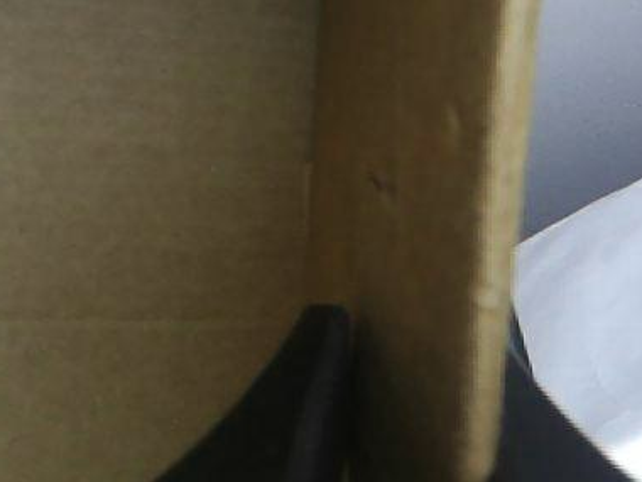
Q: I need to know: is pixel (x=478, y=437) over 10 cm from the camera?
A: nope
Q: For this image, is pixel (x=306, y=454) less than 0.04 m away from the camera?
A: nope
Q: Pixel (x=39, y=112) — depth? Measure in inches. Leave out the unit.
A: 6.4
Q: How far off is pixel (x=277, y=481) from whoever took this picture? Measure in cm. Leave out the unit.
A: 7.9
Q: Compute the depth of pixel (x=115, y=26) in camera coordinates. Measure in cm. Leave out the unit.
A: 15.9
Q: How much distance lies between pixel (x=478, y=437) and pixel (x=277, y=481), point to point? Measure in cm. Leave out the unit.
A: 2.0
